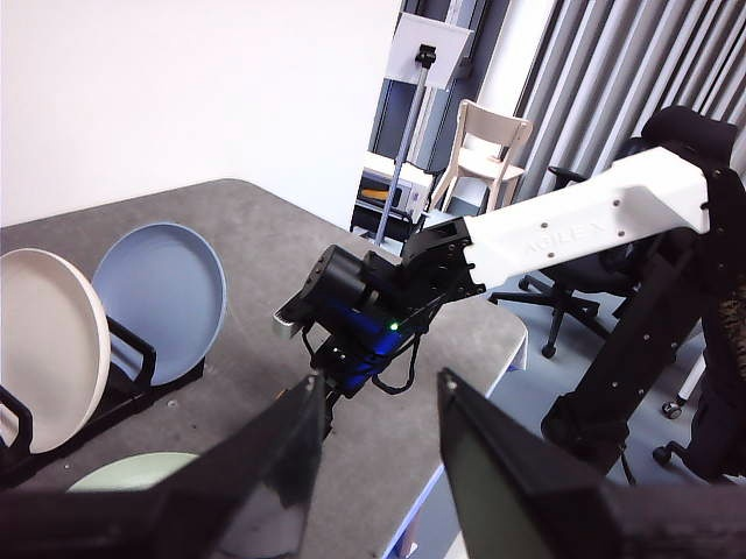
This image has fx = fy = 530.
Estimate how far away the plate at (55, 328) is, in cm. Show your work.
Actual span ≈ 18.2 cm
Opposite edges: (54, 255), (54, 447)
Span in pixels = 447 - 255 = 192 px
Distance from the camera = focal length · actual span / span in pixels = 530 · 18.2 / 192 = 50.2 cm
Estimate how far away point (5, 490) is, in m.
0.50
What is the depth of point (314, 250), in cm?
101.9
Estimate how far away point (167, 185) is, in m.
1.09
